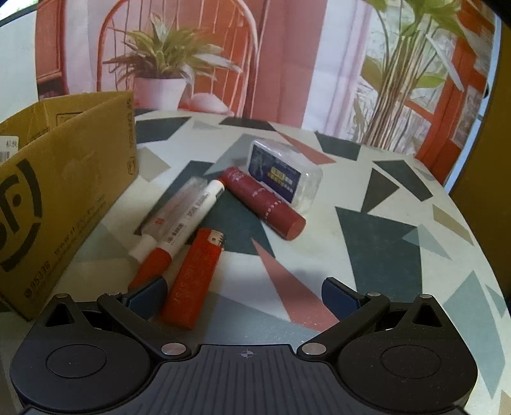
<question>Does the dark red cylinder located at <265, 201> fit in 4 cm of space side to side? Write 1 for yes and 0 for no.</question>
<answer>1</answer>
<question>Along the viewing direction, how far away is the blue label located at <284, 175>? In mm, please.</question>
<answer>Estimated at 214 mm.</answer>
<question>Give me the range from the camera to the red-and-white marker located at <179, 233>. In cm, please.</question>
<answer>Estimated at 17.9 cm.</answer>
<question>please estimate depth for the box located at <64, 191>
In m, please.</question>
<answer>That's 0.139 m.</answer>
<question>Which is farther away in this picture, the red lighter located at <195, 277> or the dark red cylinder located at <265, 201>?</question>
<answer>The farther one is the dark red cylinder.</answer>
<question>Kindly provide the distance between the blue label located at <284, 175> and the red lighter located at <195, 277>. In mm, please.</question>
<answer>122 mm or so.</answer>
